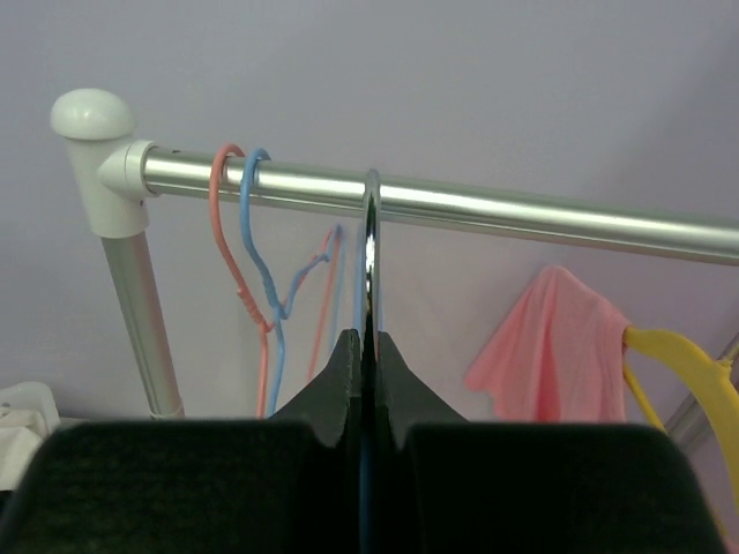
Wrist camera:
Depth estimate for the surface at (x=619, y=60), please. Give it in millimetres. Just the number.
344

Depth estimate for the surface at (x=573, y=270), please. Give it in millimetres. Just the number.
466

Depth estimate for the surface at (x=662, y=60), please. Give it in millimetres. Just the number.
342

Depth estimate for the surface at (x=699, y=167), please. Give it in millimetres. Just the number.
391

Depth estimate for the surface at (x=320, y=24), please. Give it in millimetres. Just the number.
340

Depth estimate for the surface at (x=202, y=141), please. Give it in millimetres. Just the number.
403

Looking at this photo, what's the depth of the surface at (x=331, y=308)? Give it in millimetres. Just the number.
520

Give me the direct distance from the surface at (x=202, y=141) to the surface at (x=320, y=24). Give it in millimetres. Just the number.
146

